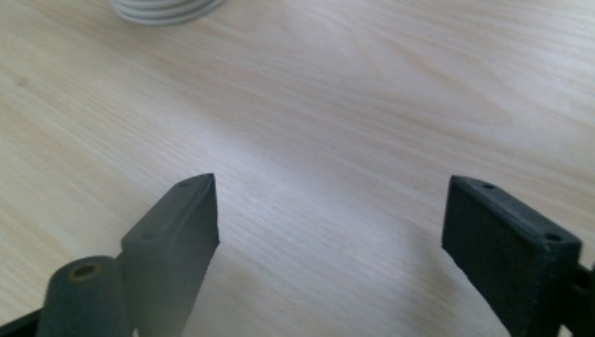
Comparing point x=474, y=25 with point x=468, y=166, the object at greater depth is point x=474, y=25.
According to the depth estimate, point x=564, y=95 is 141 mm from the camera.
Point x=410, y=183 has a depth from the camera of 126 mm.
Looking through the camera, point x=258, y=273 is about 114 mm away.
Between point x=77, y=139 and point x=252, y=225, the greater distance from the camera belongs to point x=77, y=139.
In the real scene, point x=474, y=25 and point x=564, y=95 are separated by 52 mm, point to point.
